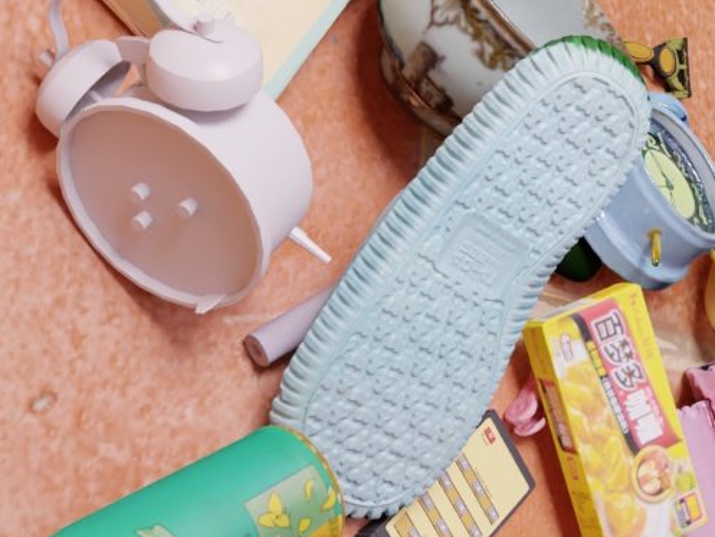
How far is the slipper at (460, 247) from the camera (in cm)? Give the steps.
Edge pixels: (625, 58), (344, 512)
Real size across the view ≈ 26.7 cm
Apparent size = √((625 − 344)² + (512 − 58)²) = 534 px
Focal length ≈ 1320 px
Distance = focal length × real size ÷ apparent size = 1320 × 26.7 ÷ 534 = 66.0 cm
